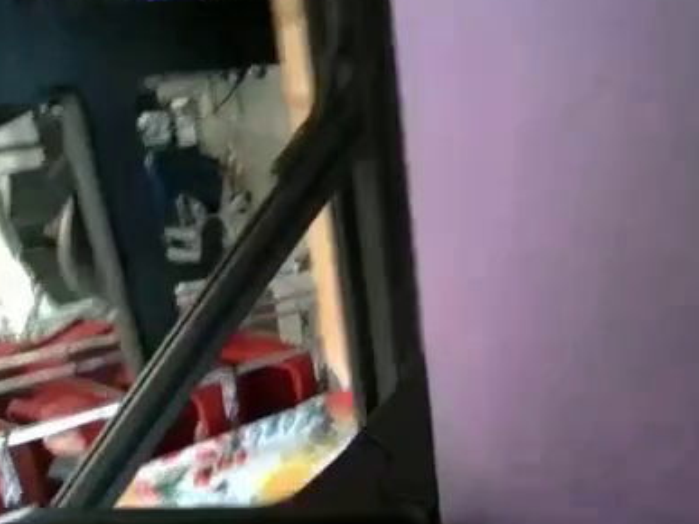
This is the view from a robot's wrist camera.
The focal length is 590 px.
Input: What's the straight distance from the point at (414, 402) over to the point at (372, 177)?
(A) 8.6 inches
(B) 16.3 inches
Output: (A) 8.6 inches
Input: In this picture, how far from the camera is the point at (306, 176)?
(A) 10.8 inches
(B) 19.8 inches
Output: (A) 10.8 inches
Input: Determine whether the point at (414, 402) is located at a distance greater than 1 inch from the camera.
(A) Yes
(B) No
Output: (A) Yes
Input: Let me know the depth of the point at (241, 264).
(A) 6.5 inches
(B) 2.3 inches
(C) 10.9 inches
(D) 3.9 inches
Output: (C) 10.9 inches
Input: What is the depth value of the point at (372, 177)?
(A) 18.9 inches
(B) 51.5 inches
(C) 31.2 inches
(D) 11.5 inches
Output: (D) 11.5 inches
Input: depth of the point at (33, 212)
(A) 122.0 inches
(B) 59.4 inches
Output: (A) 122.0 inches
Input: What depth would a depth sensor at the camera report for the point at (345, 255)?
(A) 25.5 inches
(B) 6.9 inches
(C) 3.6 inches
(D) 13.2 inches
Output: (D) 13.2 inches
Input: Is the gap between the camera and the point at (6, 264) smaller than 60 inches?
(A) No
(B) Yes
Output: (A) No
